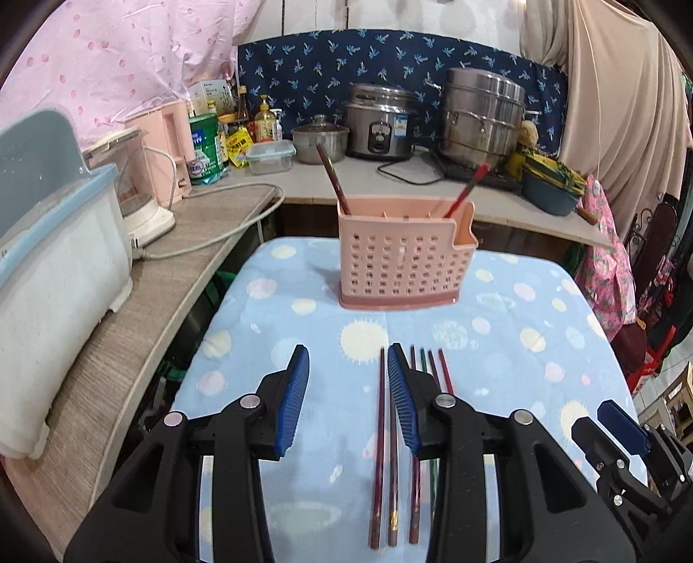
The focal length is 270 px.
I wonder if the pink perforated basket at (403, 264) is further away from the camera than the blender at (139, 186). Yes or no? no
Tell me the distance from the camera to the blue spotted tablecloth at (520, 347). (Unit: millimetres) 316 millimetres, roughly.
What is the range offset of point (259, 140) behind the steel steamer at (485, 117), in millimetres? 272 millimetres.
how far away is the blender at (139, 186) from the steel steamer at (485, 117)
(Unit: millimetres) About 905 millimetres, straight-line.
